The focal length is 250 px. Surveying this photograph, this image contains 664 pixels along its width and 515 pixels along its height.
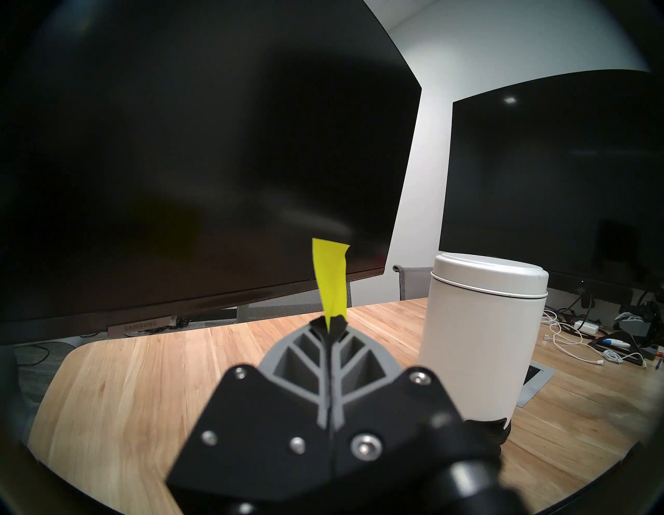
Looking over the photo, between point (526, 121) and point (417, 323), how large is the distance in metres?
1.154

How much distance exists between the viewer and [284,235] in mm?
251

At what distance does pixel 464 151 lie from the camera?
1400mm

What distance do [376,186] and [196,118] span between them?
10.68 inches

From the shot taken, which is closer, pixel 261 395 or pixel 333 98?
pixel 261 395

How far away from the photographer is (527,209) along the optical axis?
3.642 feet

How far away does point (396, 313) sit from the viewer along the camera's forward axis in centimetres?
91.4

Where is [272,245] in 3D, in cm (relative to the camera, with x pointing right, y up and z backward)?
(-5.5, 1.0, -24.2)

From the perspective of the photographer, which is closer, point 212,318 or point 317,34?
point 317,34

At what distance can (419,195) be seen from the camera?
1.837m

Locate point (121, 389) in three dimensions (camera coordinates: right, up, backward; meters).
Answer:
(-0.348, -0.223, -0.351)

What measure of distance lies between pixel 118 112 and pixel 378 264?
1.343ft

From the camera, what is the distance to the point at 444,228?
152.8 cm

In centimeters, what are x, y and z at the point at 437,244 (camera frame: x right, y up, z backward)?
(73.5, 7.7, -168.7)

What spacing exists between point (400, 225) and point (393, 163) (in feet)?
5.451

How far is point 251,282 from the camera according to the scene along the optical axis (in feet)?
0.758

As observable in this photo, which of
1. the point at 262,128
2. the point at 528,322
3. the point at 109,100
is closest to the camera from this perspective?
the point at 109,100

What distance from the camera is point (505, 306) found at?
0.960ft

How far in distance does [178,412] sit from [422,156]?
198.6 centimetres

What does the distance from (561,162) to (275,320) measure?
1379 millimetres

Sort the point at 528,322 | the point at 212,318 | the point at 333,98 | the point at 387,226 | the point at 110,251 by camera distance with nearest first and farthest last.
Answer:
1. the point at 110,251
2. the point at 333,98
3. the point at 528,322
4. the point at 387,226
5. the point at 212,318

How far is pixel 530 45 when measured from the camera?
3.486ft

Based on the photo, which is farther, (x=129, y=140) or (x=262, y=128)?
(x=262, y=128)
